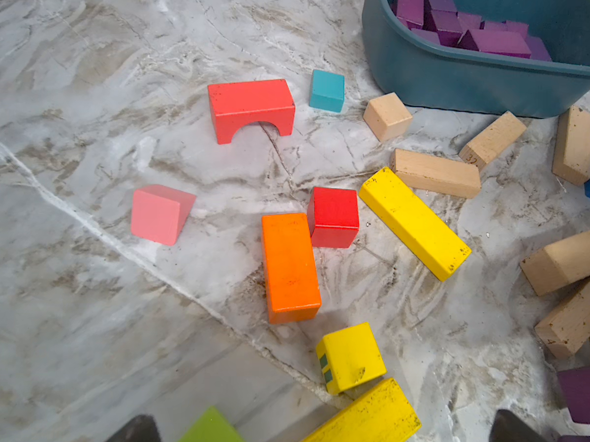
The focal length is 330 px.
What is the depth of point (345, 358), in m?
0.178
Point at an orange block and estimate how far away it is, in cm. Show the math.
Location: (293, 293)
Opposite edges: (264, 270), (315, 264)
Apparent span = sqrt((315 - 264)^2 + (270 - 264)^2) = 51 px
Actual span ≈ 2.9 cm
Depth = focal length * actual span / apparent span = 330 * 2.9 / 51 = 18.8 cm
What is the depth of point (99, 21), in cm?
27.3
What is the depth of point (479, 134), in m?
0.294
